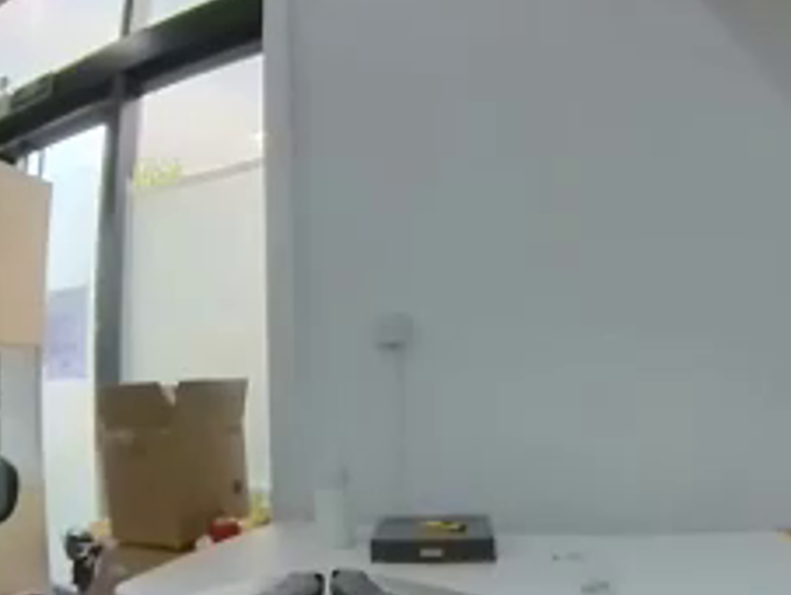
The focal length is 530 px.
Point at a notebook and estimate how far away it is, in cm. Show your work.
Location: (432, 540)
Edge pixels: (369, 540), (495, 540)
Span in the image = 495 − 369 = 126 px
True span ≈ 23.7 cm
Distance from the camera = focal length × true span ÷ span in the image = 530 × 23.7 ÷ 126 = 99.7 cm
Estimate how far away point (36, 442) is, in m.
1.787
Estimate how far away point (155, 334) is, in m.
2.113
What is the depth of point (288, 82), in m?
1.583
